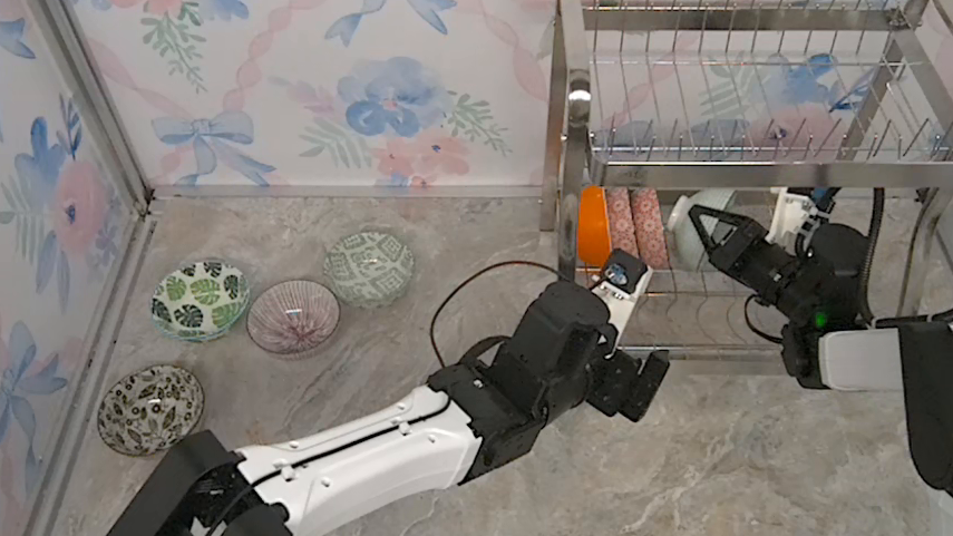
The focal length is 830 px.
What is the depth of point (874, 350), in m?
0.736
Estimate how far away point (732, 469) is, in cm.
95.8
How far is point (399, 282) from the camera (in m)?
1.103
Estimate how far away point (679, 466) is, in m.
0.960
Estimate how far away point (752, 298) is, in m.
0.943
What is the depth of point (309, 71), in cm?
111.6
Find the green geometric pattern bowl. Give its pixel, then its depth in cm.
(362, 268), 111.8 cm
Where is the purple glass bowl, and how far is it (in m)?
(292, 315), 1.066 m
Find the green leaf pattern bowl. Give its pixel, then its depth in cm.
(197, 300), 108.4 cm
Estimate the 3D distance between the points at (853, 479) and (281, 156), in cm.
87.4
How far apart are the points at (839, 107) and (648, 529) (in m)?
0.651
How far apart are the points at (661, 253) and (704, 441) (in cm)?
23.5
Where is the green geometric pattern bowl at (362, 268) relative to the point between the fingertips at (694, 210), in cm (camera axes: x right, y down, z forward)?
-41.9, 6.9, 11.0
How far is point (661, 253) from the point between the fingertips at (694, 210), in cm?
7.0
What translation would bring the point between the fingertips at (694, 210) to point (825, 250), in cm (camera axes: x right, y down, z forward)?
8.7, 5.5, -17.6
